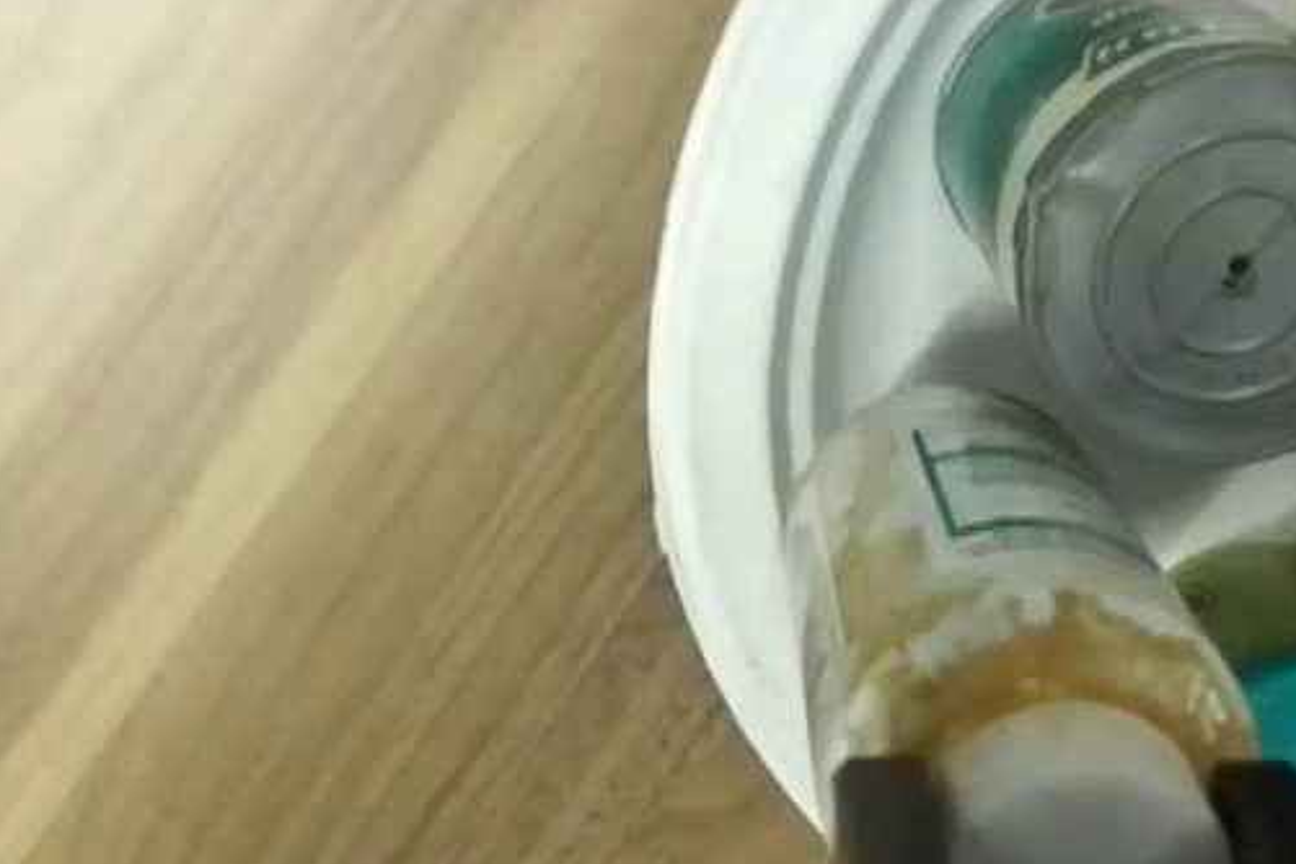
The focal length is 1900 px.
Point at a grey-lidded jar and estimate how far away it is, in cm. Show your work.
Location: (1191, 172)
Opposite edges: (1061, 397), (1291, 38)
Size in the image = sqrt((1291 - 1061)^2 + (397 - 38)^2) = 426 px
True size: about 4.2 cm
Distance = focal length * true size / size in the image = 1900 * 4.2 / 426 = 18.7 cm
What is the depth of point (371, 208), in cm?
26.2
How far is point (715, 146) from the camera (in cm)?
23.7
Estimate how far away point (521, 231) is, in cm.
26.2
